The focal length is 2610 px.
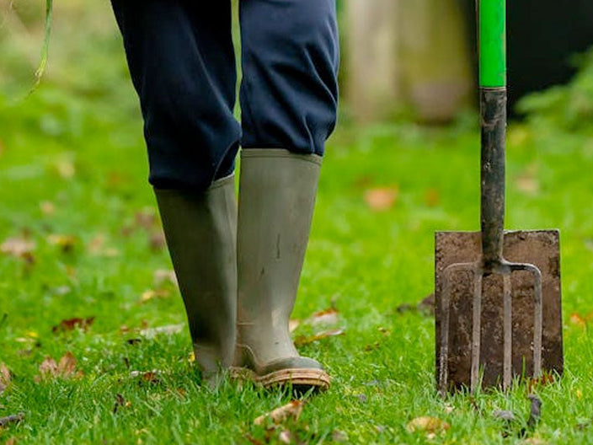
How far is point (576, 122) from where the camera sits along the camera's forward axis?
52.6ft

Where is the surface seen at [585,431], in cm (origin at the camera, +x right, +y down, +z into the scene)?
(55, 39, 494)

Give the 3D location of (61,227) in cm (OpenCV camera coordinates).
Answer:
(-107, 2, 1189)

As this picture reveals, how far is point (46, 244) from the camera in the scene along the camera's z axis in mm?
10986

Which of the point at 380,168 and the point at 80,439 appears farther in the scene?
the point at 380,168

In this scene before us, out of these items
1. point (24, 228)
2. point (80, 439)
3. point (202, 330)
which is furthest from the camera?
point (24, 228)

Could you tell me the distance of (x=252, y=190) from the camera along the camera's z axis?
18.0 feet

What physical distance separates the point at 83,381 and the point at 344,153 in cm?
952

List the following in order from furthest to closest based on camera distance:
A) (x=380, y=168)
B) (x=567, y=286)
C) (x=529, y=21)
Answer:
(x=529, y=21) > (x=380, y=168) > (x=567, y=286)

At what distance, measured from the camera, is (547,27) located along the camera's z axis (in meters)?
17.3

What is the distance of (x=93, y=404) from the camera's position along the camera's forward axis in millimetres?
5627

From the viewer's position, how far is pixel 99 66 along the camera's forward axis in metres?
22.9

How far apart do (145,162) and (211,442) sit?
10442 mm

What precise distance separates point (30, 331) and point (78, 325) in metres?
0.16

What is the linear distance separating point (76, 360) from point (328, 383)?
5.26ft

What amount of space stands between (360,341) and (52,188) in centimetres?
665

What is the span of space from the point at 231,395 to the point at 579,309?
2577 mm

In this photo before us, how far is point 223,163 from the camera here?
590 centimetres

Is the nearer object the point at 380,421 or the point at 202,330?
the point at 380,421

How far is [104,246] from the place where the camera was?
11216 millimetres

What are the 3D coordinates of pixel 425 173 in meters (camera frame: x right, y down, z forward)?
(0.71, -0.27, 14.32)

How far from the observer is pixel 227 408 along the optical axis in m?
5.27
